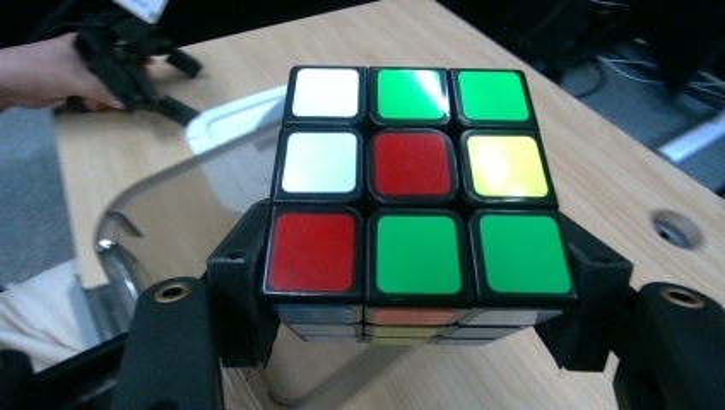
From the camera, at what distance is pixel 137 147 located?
413mm

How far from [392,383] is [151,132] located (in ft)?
1.231

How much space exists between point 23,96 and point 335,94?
48.0 cm

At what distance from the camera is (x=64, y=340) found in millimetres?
330

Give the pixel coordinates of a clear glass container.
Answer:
[129,231]

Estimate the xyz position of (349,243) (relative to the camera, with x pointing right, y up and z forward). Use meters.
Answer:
(-0.002, -0.008, 0.073)

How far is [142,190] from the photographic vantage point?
206 mm

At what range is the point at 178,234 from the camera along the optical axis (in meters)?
0.238

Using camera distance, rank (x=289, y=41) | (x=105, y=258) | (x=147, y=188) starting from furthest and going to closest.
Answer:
(x=289, y=41) → (x=147, y=188) → (x=105, y=258)

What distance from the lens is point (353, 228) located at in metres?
0.074

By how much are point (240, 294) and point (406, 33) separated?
23.49 inches

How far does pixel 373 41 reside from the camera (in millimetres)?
562

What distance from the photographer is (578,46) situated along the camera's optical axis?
1.645 metres

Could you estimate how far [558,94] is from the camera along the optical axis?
0.509m

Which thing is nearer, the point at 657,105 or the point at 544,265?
the point at 544,265

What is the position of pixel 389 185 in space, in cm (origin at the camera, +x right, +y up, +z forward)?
(0.6, 0.4, 7.9)

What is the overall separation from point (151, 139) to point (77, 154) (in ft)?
0.247

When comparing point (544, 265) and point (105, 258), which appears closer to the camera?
point (544, 265)
